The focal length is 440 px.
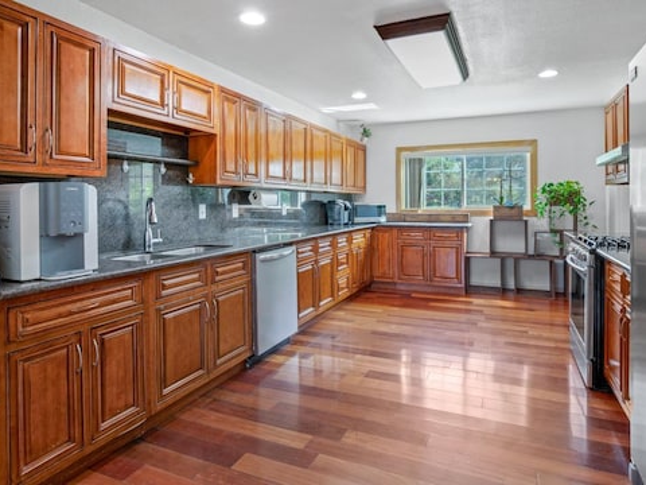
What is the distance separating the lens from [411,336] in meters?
3.87

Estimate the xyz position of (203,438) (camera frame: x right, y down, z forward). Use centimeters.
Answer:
(-60, 99, 225)

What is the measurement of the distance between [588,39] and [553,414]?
2636 mm

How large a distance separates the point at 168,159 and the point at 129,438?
70.0 inches

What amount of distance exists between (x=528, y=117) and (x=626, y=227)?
187 cm

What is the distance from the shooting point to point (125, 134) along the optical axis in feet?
9.62

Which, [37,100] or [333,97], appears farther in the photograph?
[333,97]

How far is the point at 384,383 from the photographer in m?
2.86

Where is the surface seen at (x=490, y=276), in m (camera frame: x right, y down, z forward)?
(2.26, 0.46, 5.85)

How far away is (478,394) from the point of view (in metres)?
2.67

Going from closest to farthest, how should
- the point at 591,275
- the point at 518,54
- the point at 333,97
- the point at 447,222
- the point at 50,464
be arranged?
the point at 50,464, the point at 591,275, the point at 518,54, the point at 333,97, the point at 447,222

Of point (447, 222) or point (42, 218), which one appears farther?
point (447, 222)

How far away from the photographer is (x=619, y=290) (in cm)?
227

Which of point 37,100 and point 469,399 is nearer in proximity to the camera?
point 37,100

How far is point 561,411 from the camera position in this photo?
2412mm

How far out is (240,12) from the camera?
2762 millimetres

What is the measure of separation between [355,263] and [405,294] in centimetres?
84

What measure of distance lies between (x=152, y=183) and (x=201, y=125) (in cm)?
54

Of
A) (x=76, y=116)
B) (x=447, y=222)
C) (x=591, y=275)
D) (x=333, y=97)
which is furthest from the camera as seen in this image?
(x=447, y=222)

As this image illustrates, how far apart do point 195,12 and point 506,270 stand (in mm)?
4776

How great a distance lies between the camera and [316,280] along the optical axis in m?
4.26

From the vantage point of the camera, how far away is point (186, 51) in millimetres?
3494

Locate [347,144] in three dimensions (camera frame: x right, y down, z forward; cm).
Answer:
(34, -130, 585)
